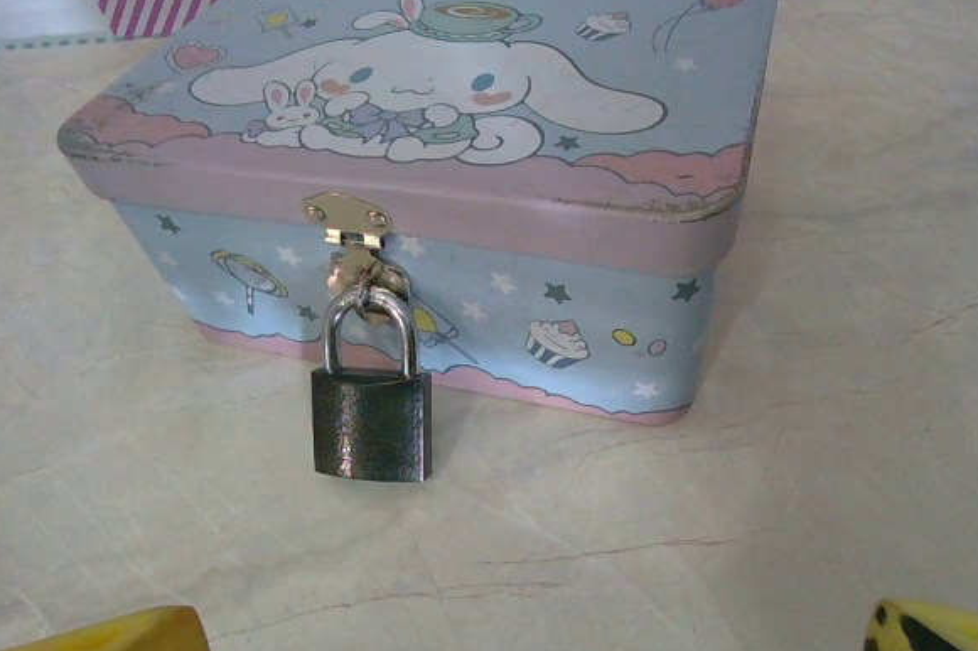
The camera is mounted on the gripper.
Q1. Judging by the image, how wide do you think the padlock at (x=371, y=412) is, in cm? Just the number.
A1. 3.1

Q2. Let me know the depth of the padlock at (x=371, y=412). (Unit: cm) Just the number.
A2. 16.9

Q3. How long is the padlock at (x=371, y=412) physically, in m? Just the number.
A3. 0.049

